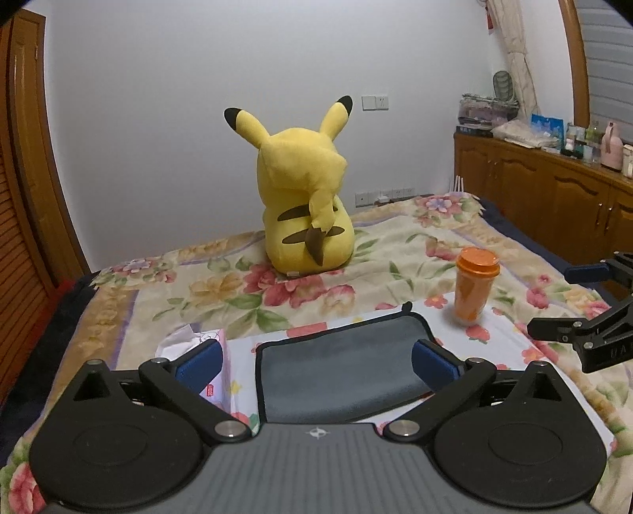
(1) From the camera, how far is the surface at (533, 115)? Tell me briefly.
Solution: Close to 120.4 cm.
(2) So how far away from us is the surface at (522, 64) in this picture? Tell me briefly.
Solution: I'd estimate 109.3 cm.
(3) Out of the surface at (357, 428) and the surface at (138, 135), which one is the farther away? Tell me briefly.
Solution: The surface at (138, 135) is more distant.
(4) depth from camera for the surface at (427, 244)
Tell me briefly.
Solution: The camera is 82.2 cm from the surface at (427, 244).
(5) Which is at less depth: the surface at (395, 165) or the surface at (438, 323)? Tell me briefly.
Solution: The surface at (438, 323) is nearer.
